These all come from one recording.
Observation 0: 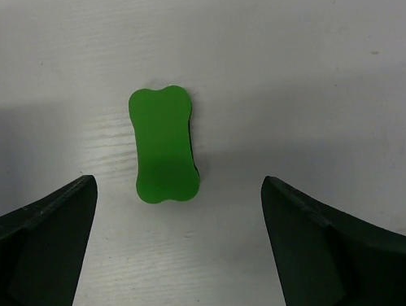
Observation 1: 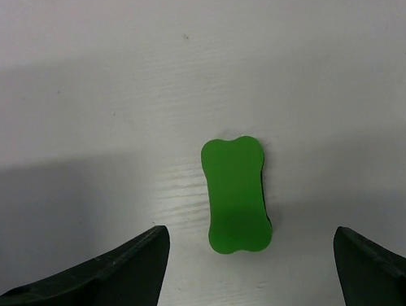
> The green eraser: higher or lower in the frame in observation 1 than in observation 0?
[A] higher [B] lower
B
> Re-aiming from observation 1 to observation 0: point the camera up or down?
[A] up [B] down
B
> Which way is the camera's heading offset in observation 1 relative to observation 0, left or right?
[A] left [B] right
A
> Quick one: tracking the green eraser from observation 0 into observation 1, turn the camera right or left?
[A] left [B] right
B
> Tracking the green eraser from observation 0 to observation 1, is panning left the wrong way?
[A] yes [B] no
A
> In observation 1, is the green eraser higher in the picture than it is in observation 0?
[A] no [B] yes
A
